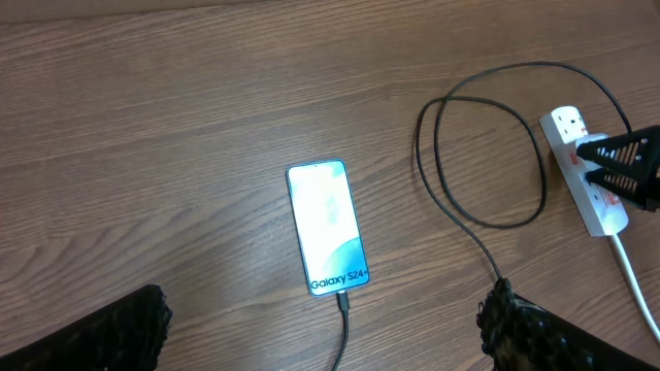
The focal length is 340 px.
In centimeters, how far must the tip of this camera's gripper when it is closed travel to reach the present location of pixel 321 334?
32.3

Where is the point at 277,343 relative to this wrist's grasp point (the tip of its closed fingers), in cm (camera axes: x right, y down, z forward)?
(-5.9, 14.3, 27.8)

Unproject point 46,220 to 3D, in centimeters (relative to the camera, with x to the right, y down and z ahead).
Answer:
(-29.5, 3.5, 34.4)

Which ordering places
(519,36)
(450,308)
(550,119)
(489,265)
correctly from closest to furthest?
(450,308), (489,265), (550,119), (519,36)

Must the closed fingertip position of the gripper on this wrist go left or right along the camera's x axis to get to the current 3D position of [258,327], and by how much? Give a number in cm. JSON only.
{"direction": "left", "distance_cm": 8.0}

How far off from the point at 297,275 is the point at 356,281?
2.78 inches

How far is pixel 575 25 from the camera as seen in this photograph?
0.612 metres

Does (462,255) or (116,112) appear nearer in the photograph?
(116,112)

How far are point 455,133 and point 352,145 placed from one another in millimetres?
164

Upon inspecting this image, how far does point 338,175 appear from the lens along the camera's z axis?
0.424 meters

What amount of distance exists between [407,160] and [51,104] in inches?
16.96

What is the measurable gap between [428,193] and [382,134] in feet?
0.338

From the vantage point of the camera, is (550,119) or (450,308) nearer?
(450,308)

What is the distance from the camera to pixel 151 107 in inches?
15.48

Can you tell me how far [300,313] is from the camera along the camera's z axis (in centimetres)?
38.6

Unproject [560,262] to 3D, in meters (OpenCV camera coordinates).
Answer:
(0.340, 0.113, 0.492)

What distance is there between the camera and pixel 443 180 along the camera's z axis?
0.467m

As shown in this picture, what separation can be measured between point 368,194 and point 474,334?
0.754 feet

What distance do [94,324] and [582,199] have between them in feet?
2.033

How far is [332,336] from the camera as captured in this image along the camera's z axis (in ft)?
1.279

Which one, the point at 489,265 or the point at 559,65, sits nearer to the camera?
the point at 489,265

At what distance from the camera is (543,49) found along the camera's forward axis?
0.578 metres

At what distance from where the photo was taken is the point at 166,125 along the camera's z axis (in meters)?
0.393

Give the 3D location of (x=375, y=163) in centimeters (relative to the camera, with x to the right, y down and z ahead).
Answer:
(6.0, -3.1, 45.0)

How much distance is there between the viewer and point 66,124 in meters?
0.367

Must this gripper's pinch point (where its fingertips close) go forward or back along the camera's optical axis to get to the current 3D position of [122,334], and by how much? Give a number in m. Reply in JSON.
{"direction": "back", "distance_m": 0.020}

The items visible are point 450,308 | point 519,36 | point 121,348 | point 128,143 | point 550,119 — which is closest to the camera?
point 121,348
